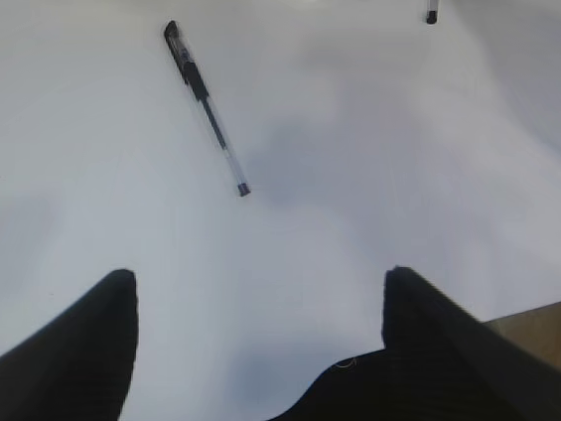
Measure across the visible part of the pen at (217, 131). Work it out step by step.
Actual size ≈ 14.9 cm
Opposite edges: (167, 25), (247, 193)
Size in pixels = √((247 − 167)² + (193 − 25)²) = 186 px
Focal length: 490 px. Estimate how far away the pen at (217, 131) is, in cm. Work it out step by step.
Distance from the camera = focal length × actual size ÷ size in pixels = 490 × 14.9 ÷ 186 = 39.3 cm
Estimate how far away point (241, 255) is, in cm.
36.2
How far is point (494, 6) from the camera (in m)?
0.45
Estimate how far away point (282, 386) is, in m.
0.35
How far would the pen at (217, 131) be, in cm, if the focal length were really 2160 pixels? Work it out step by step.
Distance from the camera = focal length × actual size ÷ size in pixels = 2160 × 14.9 ÷ 186 = 173.0 cm
